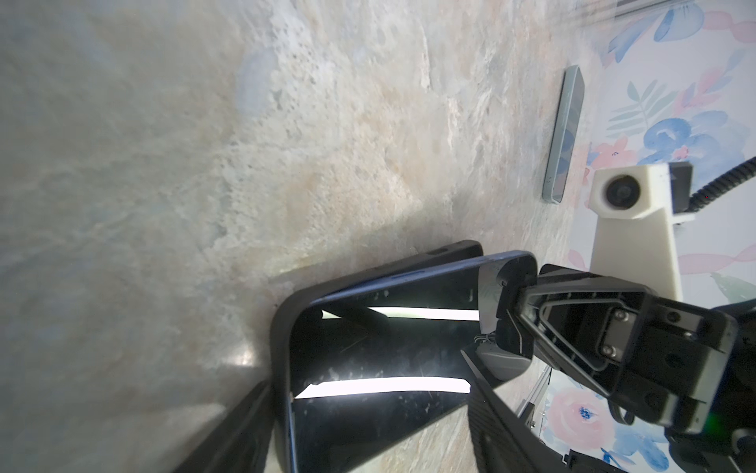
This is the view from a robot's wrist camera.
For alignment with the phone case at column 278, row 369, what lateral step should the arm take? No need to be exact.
Close to 3 centimeters to the left.
